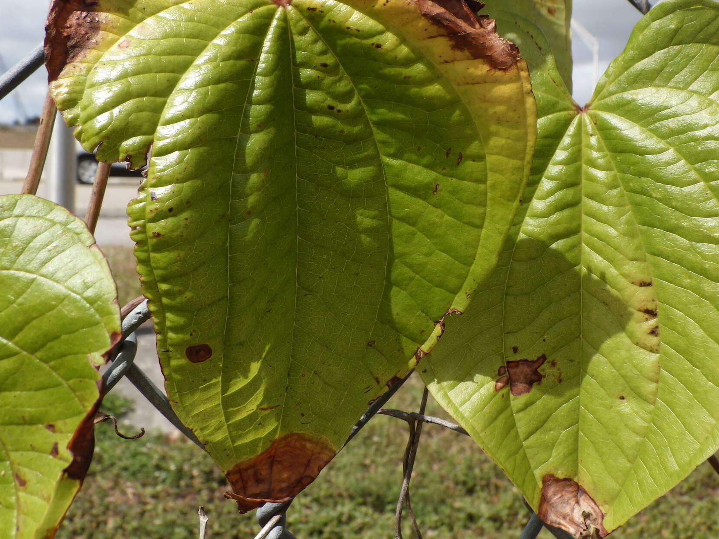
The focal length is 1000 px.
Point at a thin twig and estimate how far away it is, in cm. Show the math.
Position in the image: (40, 146)
Edge pixels: (29, 193), (50, 95)
Apparent span = √((50 − 29)² + (193 − 95)²) = 100 px
Actual span ≈ 2.2 cm
Distance from the camera = focal length × actual span ÷ apparent span = 1000 × 2.2 ÷ 100 = 22.0 cm
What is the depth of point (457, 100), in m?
0.185
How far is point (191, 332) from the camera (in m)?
0.176
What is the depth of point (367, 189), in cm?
18.6
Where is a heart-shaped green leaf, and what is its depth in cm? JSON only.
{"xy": [294, 171], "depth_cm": 18.7}
